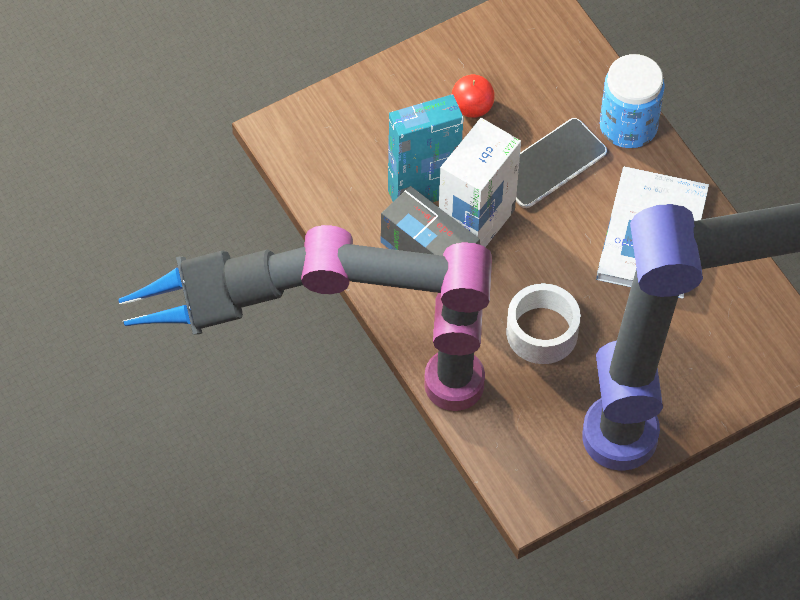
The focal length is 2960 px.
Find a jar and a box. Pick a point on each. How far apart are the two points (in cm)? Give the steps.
Jar: pixel (632, 101), depth: about 398.9 cm
Box: pixel (422, 145), depth: about 390.6 cm
Gap across the image: about 29.0 cm
Depth gap = 398.9 - 390.6 = 8.3 cm
Straight-line distance = sqrt(gap across the image^2 + depth gap^2) = sqrt(29.0^2 + 8.3^2) = 30.2 cm
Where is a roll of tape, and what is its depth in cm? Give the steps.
Position in the image: (548, 301)
Edge pixels: (539, 363), (546, 284)
Size in pixels = sqrt((546 - 539)^2 + (363 - 284)^2) = 79 px
Physical size: about 10.7 cm
Distance from the camera = focal length * physical size / size in pixels = 2960 * 10.7 / 79 = 400.9 cm
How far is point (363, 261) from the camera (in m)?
3.67
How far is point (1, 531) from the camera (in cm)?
449.9
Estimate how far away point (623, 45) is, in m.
4.96
